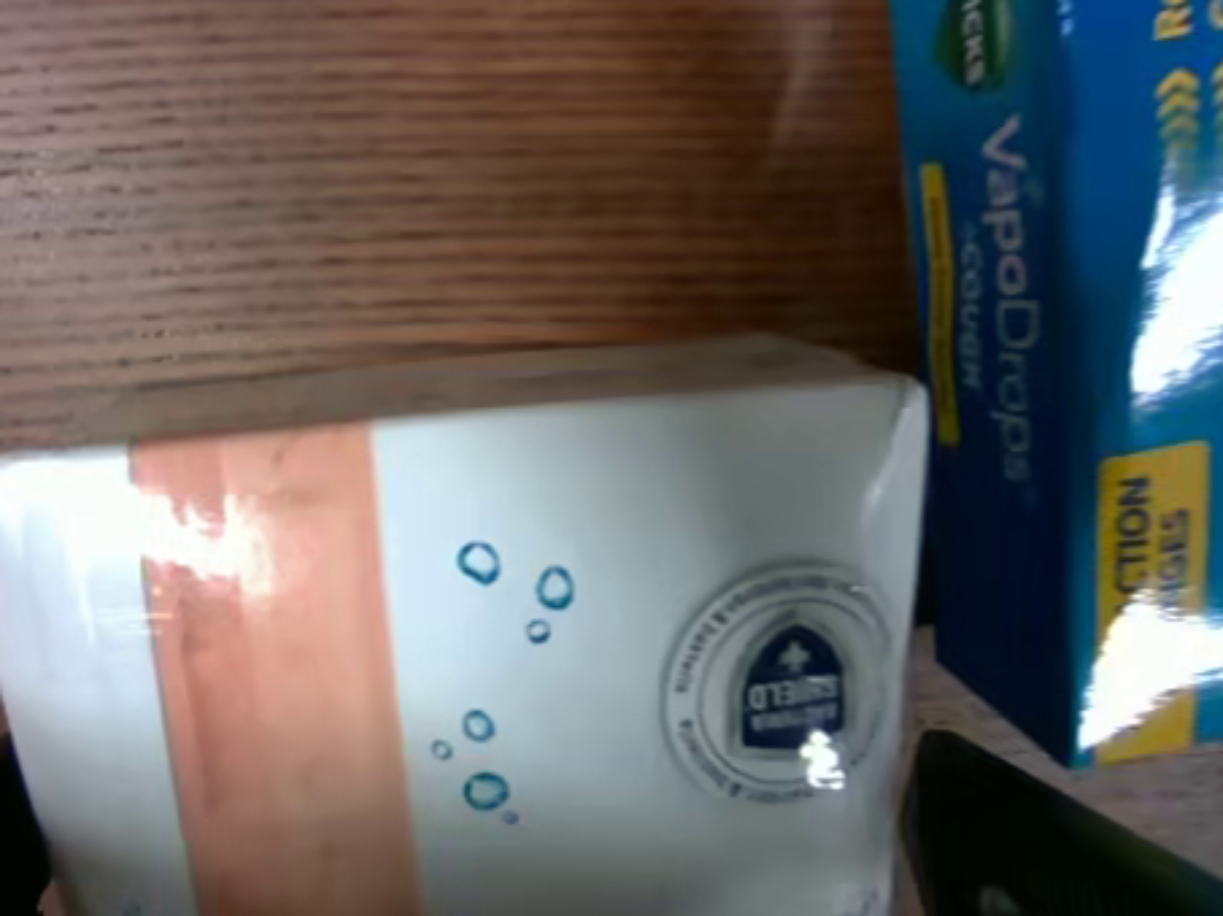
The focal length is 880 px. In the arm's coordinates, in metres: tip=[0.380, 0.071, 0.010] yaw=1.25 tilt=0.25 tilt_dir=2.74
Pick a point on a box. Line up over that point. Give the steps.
Box: at (1124, 139)
Going straight down, the gripper lands at: (481, 774)
Error right in the picture: about 0.055 m
Error up in the picture: about 0.065 m
Picture right, in the arm's axes = (cos(yaw), sin(yaw)) = (cos(1.25), sin(1.25)) = (0.315, 0.949)
Picture up, in the arm's axes = (-sin(yaw), cos(yaw)) = (-0.949, 0.315)
Move = error right * picture right + error up * picture up = 0.055 * (0.315, 0.949) + 0.065 * (-0.949, 0.315) = (-0.044, 0.073) m
Goal = tip + move = (0.380, 0.071) + (-0.044, 0.073) = (0.336, 0.144) m
Distance to move = sqrt((-0.044)^2 + 0.073^2) = 0.085 m
Lined up before the move (within 0.02 m)? 0.085 >= 0.02, so no
